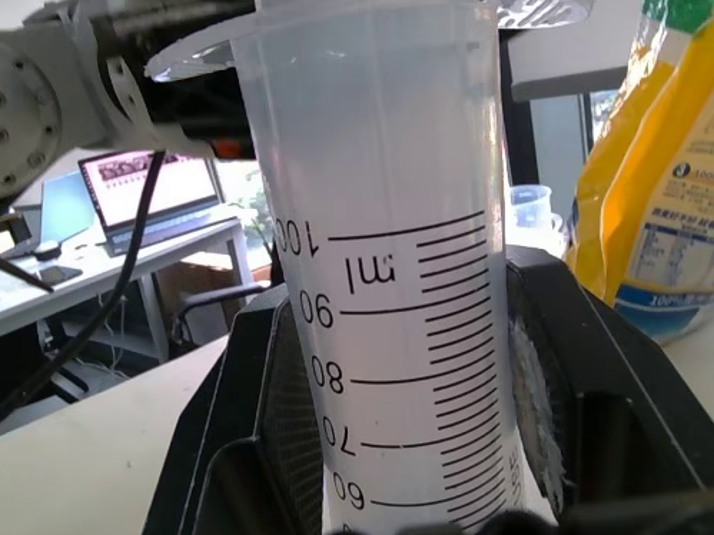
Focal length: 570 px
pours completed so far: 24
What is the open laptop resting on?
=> The laptop is on a white desk in the background.
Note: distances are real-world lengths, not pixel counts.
Let me check the distance from pixel (429, 176) to pixel (306, 278).
=> It's about 21 millimetres.
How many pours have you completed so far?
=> 24 pours
Okay, the point seen at (398, 339) versus pixel (640, 116): which one's closer to the camera?
=> The point seen at (398, 339) is closest.
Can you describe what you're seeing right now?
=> A translucent plastic cylinder with black millilitre markings is between black gripper fingers, with a yellow package to the right and a desk with a laptop in the background.
How far are pixel (468, 325) and the point seen at (398, 339) from each other?
=> 10 millimetres or so.
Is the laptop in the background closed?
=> No, it's open.
From where this photo was taken, how far away is pixel (306, 278)?
=> About 76 millimetres.
